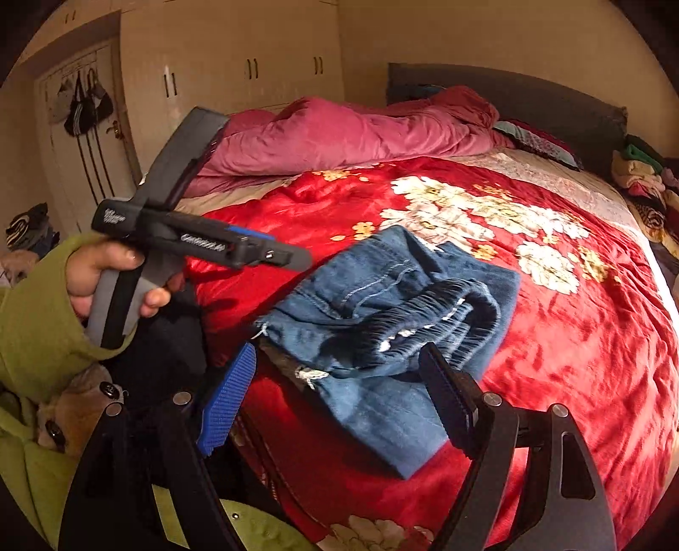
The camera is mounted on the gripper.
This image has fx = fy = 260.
- distance camera to the spot at pixel [279, 236] (cm): 38
- spatial distance the spot at pixel [279, 236] to the spot at pixel [274, 122] (cm): 40
- depth of the spot at pixel [274, 122] (cm): 57
- spatial distance the spot at pixel [255, 219] to the spot at pixel [276, 227] (cm): 5
- camera-nearest of the spot at pixel [255, 219] and the spot at pixel [471, 103]: spot at pixel [255, 219]
- the spot at pixel [471, 103] → the spot at pixel [378, 287] length (cm): 165
